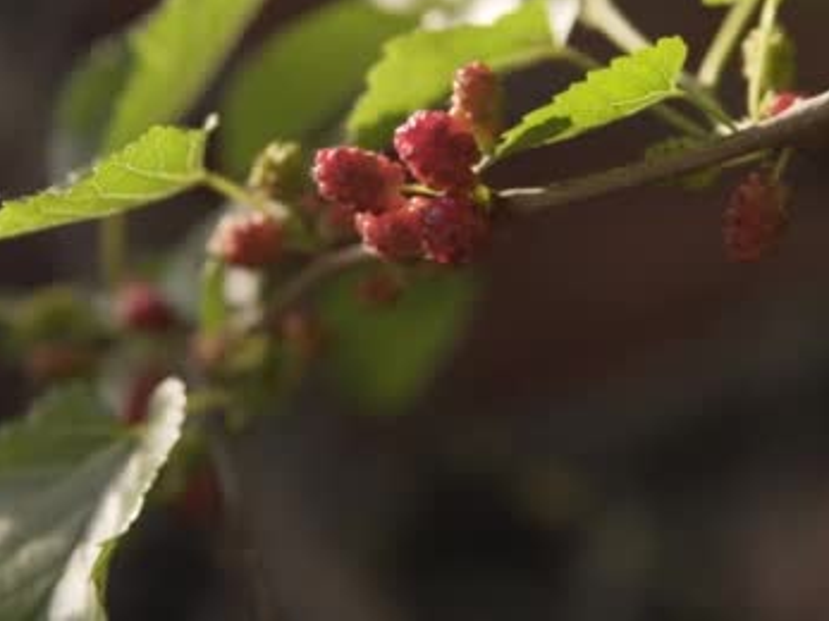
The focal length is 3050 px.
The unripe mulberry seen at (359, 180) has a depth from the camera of 19 inches.
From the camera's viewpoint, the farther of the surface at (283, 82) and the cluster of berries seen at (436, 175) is the surface at (283, 82).
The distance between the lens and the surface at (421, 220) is 19 inches.
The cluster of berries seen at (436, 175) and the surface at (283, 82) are 7 inches apart.
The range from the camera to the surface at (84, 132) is 25 inches.
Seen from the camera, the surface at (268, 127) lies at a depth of 26 inches.
